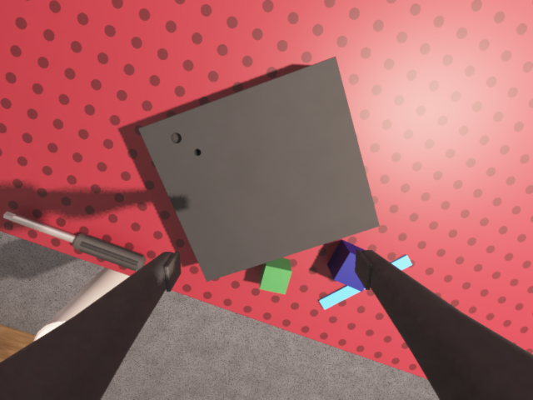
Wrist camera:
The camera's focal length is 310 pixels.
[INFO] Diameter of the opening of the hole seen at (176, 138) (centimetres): 1
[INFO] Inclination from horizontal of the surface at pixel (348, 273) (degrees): 0
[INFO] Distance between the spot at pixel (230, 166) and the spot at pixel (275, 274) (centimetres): 13
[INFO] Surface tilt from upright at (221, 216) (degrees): 90
